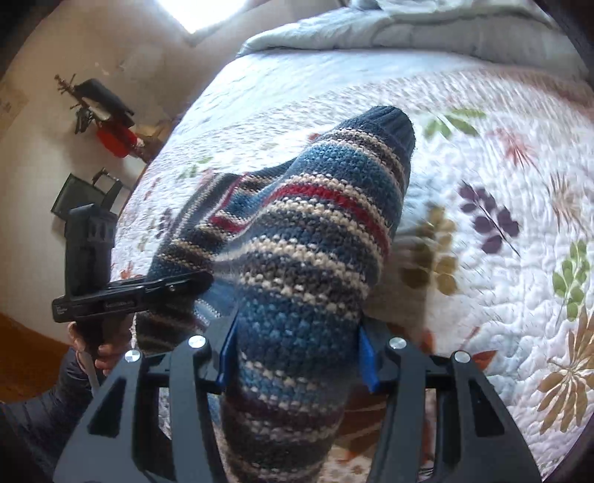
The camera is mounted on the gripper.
(1) Guess how far the spot at <128, 247> is from the lens.
Solution: 0.538 meters
(2) Straight-line distance, the bed at <483, 186> to the spot at <128, 247>?
Solution: 0.794 meters
(3) Compare the depth of the dark-cuffed sleeve at <390, 123> and the bed at <483, 186>. Which is farther?
Solution: the bed
(4) How far is it from the dark-cuffed sleeve at <390, 123> over to the sweater at <312, 238>?
Solution: 0.106 meters
(5) How far into the scene is the red bag at <117, 139>, counting from the camera?
Solution: 1.452 meters
(6) How far is the spot at <255, 88> from me, looking through this camera?
Solution: 0.687 meters
(7) What distance is the sweater at <312, 238> from the camera at?
Solution: 0.092 meters
